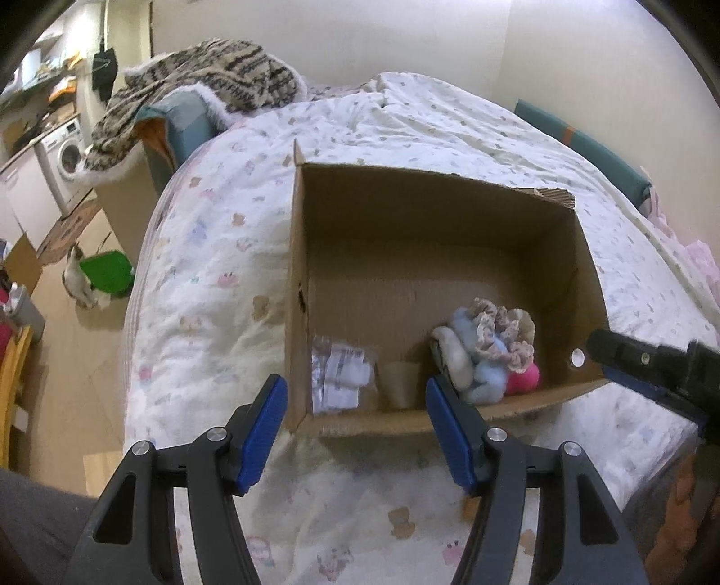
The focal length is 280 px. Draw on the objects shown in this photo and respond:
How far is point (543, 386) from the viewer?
9.84 inches

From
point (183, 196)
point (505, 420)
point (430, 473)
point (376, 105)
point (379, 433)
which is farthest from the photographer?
point (376, 105)

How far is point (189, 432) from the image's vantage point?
182mm

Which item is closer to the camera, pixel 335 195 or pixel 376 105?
pixel 335 195

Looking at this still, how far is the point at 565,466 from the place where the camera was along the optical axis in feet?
0.172

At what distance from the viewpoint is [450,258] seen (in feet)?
0.950

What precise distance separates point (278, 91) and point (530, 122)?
1226 mm

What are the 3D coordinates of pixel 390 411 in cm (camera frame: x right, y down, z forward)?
(2.9, 8.9, 22.0)

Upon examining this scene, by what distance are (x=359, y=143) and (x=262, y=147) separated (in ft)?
1.033

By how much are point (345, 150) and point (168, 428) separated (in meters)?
0.635

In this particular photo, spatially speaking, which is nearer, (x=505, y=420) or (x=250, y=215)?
(x=505, y=420)

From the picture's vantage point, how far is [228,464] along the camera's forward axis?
0.064 meters

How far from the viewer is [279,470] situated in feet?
0.580

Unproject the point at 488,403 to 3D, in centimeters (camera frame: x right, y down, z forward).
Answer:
(10.3, 7.6, 19.1)

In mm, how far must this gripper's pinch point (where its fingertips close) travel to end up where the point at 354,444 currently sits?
101

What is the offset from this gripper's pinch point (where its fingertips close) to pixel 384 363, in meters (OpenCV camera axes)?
(0.025, 0.016, 0.113)

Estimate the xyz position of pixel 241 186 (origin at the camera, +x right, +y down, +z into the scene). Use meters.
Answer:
(-0.182, -0.189, 0.382)

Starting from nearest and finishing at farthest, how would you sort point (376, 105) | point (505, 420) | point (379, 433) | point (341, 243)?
point (379, 433) → point (505, 420) → point (341, 243) → point (376, 105)

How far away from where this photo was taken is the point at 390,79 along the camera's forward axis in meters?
0.981

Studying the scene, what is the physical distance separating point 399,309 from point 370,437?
0.121 m

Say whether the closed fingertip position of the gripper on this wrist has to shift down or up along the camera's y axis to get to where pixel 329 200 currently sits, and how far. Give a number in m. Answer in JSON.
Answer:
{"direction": "up", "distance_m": 0.124}

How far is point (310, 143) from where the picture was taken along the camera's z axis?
1.906 ft

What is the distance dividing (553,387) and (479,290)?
14.0 centimetres

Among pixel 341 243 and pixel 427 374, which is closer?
pixel 427 374

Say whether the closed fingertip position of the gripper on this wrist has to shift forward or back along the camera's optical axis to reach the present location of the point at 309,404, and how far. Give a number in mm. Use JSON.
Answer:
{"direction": "forward", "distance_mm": 84}

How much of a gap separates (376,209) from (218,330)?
0.193 m

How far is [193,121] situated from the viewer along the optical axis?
0.367 metres
